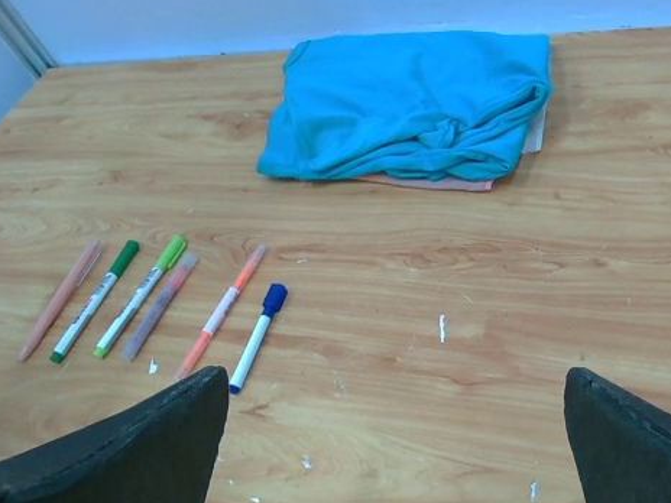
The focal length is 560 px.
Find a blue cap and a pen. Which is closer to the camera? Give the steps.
Blue cap: pixel (276, 295), depth ≈ 48.8 cm
Pen: pixel (132, 247), depth ≈ 57.1 cm
Compare the depths: 48.8 < 57.1
Closer to the camera: blue cap
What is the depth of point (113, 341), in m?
0.51
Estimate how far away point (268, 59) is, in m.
0.75
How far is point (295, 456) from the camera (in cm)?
40.7
